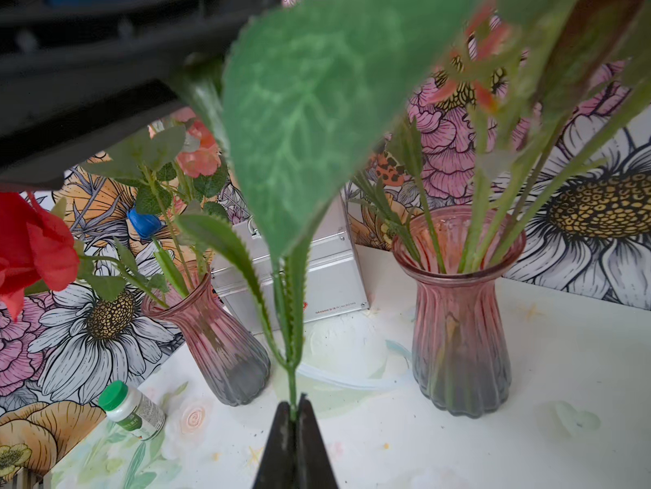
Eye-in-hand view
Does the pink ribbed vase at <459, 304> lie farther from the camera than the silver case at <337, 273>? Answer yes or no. no
